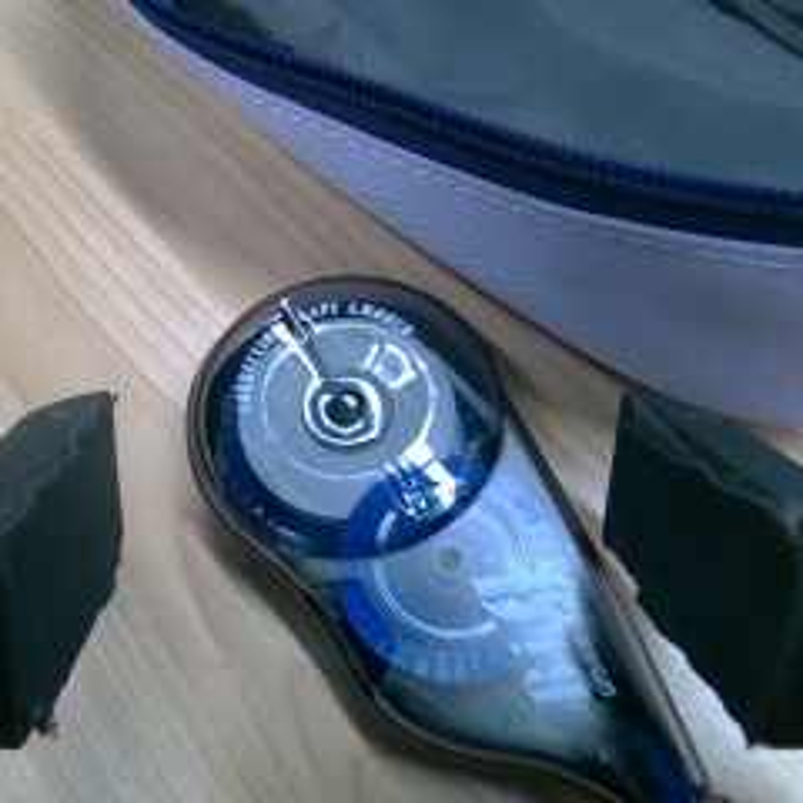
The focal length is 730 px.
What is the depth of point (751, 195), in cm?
8.0
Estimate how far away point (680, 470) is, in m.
0.077
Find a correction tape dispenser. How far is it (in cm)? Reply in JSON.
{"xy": [403, 516], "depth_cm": 10.2}
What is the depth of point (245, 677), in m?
0.108
